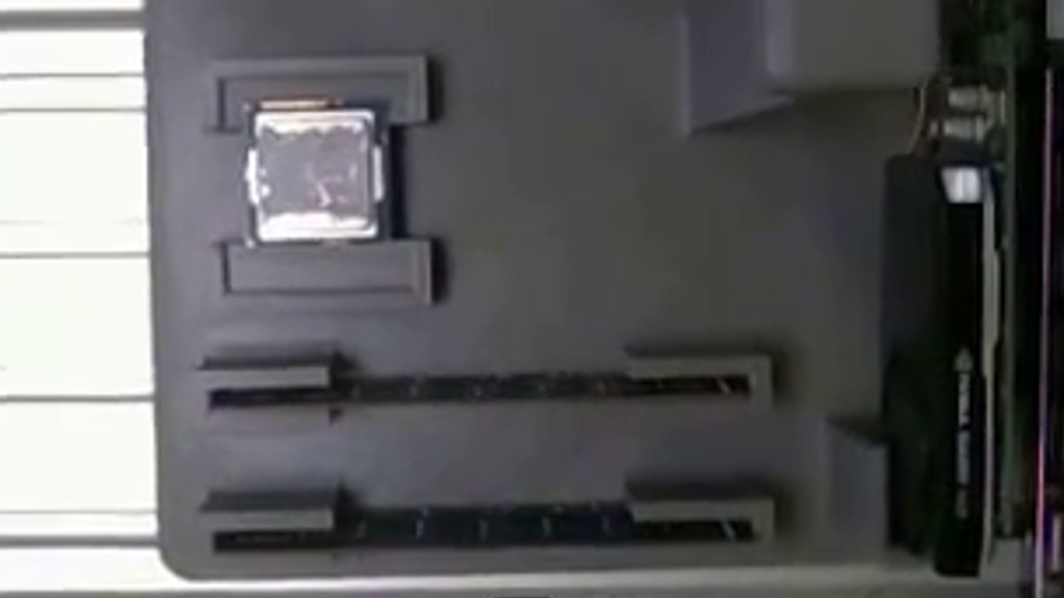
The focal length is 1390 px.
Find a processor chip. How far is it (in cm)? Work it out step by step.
Location: (320, 152)
Endpoints: (246, 174), (383, 174)
Span in the image = 383 - 246 = 137 px
Real span ≈ 3.5 cm
Depth = focal length · real span / span in the image = 1390 · 3.5 / 137 = 35.5 cm
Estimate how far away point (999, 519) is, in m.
0.294
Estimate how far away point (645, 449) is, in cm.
36.3
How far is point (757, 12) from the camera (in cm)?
23.6
